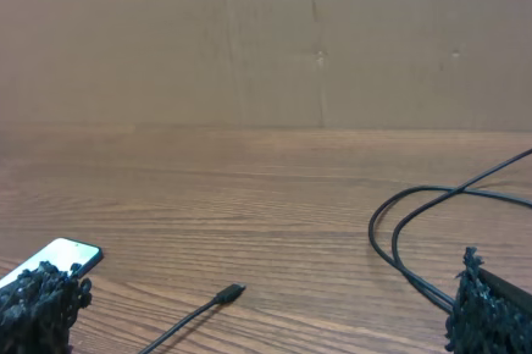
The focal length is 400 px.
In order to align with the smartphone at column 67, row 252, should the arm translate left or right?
left

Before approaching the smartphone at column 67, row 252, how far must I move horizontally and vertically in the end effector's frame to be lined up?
left 22.1 cm, down 21.6 cm

